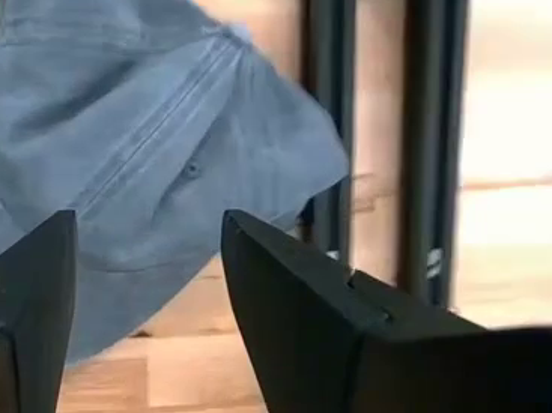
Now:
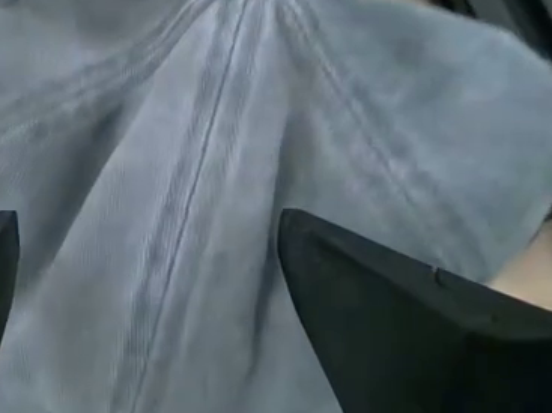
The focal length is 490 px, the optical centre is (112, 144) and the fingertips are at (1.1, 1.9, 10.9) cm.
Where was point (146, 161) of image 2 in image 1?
[150, 91]
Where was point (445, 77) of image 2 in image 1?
[299, 126]
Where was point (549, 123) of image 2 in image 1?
[327, 158]
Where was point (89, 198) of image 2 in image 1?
[106, 96]
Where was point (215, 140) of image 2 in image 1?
[189, 98]
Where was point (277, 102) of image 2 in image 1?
[220, 100]
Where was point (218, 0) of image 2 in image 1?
[215, 37]
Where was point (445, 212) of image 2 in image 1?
[274, 177]
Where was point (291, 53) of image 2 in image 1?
[235, 83]
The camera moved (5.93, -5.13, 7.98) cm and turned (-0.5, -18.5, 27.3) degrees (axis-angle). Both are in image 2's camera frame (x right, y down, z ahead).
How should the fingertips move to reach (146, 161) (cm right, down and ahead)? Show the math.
Match in image 1: (150, 91)
Lens distortion: small
Corrected for the turn = (150, 91) rotated by (0.5, 18.5, -27.3) degrees = (280, 31)
Shift in x = 280 - 146 = 134 px
Pixels from centre = 280 - 112 = 168 px
Depth = (focal length * move right - pixels from centre * move ahead) / shift = (490 * 5.93 - 168 * 7.98) / 134 = (2905.7 - 1340.64) / 134 = 1565.06 / 134 = 11.7 cm
Right of the camera = (x - centre x) * depth / focal length = (146 - 112) * 11.7 / 490 = 0.8 cm
Down from the camera = (y - centre y) * depth / focal length = (161 - 144) * 11.7 / 490 = 0.4 cm
From the fingertips = (right, down, depth) - fingertips = (0.8, 0.4, 11.7) - (1.1, 1.9, 10.9) = (-0.3, -1.5, 0.8) cm
Between the fingers? maybe
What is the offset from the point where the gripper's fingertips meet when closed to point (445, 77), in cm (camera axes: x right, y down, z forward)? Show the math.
Match in image 1: (299, 126)
Lens distortion: small
Corrected for the turn = (299, 126) rotated by (0.5, 18.5, -27.3) degrees = (468, -25)
Shift in y = -25 - 77 = -102 px
Pixels from centre = -25 - 144 = -169 px
Depth = (focal length * move down - pixels from centre * move ahead) / shift = (490 * (-5.13) - (-169) * 7.98) / (-102) = (-2513.7 - (-1348.62)) / (-102) = -1165.08 / (-102) = 11.4 cm
Right of the camera: about 7.9 cm
Down from the camera: about -1.6 cm
From the fingertips = (right, down, depth) - fingertips = (7.9, -1.6, 11.4) - (1.1, 1.9, 10.9) = (6.8, -3.5, 0.5) cm
Between the fingers? no
